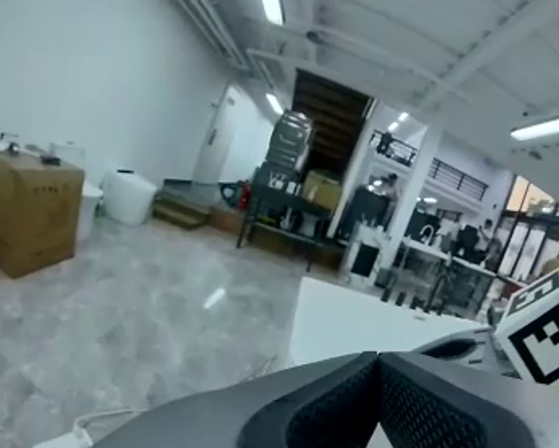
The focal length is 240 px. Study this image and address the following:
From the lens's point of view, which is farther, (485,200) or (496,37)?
(485,200)

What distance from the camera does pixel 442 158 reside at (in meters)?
4.500

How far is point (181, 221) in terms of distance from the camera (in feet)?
11.111

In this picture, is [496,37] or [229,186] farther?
[229,186]

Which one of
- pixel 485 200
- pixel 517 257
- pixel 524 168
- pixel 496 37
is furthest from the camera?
pixel 485 200

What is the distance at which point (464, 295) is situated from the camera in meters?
3.160

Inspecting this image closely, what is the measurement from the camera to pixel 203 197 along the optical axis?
4304 millimetres

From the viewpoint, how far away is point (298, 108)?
14.336 ft

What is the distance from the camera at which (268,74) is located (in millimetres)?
4147

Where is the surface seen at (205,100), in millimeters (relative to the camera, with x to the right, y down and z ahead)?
(-1370, -2082, 4211)

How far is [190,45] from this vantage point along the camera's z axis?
10.360ft

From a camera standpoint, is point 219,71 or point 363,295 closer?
point 363,295

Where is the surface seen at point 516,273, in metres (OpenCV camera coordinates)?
(4.886, 1.072, 3.467)

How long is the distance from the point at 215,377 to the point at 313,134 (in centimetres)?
352.6

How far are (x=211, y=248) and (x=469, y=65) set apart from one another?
3.377 metres

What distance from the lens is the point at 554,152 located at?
1.848 meters

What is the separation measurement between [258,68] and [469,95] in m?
3.372

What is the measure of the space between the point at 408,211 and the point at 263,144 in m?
3.677

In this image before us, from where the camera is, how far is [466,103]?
2479 mm

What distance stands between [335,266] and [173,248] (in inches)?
85.83

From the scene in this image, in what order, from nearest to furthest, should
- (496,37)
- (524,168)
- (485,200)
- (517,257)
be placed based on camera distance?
(496,37)
(524,168)
(517,257)
(485,200)

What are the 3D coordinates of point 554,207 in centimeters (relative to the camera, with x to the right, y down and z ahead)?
(563.5, -45.3, 296.2)

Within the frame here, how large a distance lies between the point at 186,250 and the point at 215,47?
304.2cm
